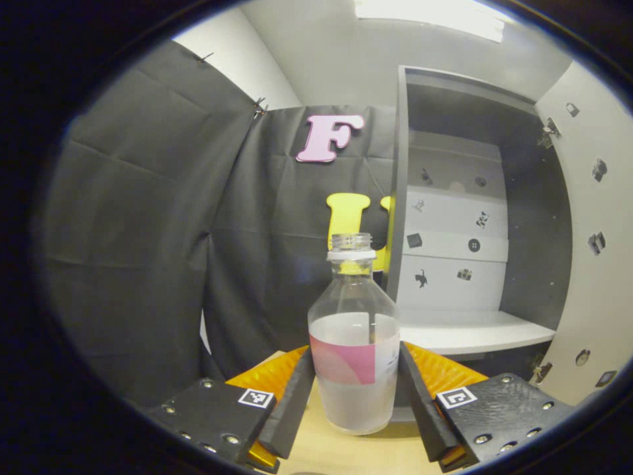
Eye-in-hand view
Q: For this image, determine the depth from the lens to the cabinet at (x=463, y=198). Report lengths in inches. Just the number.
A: 21.0
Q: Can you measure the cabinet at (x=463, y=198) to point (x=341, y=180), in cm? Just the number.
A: 55.7
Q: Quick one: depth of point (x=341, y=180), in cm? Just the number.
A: 94.7
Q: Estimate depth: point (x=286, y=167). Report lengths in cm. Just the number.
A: 102.9
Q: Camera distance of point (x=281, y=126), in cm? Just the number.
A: 111.6
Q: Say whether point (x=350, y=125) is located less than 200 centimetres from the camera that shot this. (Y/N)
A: Y
